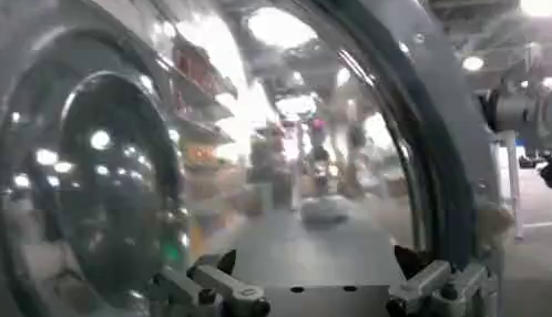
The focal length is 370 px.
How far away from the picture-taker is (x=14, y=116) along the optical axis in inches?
17.99

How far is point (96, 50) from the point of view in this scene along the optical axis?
64.6 cm

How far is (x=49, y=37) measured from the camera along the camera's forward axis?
1.704 feet

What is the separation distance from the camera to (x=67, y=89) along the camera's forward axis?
22.23 inches

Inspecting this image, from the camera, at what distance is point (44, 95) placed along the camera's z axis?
0.516 metres

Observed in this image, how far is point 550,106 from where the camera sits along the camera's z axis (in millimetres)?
467

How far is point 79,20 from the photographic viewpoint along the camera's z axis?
587 mm

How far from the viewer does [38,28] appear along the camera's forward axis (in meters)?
0.500
